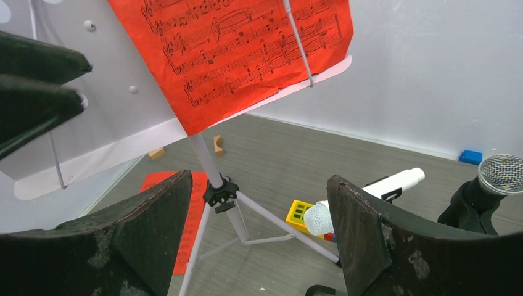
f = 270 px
1. If the red sheet-music page @ <216, 45> and the white microphone @ <387, 187> traded places in a tray, with the white microphone @ <387, 187> moving to where the red sheet-music page @ <216, 45> is, which way in the image would the white microphone @ <387, 187> move, left or right?
left
2. If the red sheet-music page @ <216, 45> is struck on the side facing away from the white microphone @ <387, 187>, which way does it get knocked from the camera's view, right or left?
right
